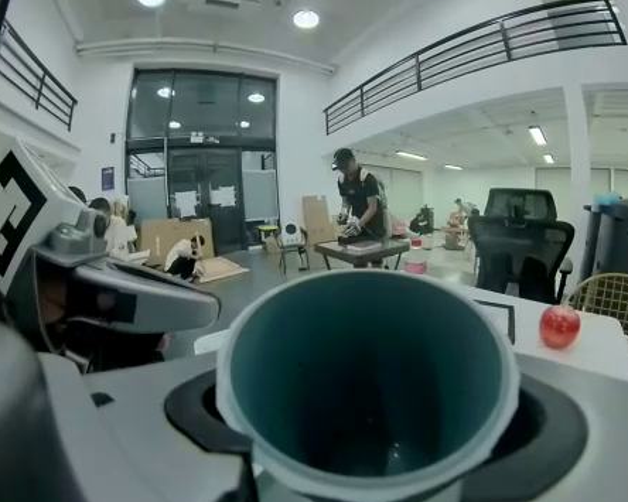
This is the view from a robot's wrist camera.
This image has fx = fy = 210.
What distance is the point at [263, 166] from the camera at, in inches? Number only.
209.4

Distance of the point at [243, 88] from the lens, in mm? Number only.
4673

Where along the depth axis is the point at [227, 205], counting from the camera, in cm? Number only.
509.2

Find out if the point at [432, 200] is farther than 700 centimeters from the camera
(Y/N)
N.

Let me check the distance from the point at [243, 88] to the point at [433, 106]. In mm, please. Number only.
4657

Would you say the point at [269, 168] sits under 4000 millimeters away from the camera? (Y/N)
N.

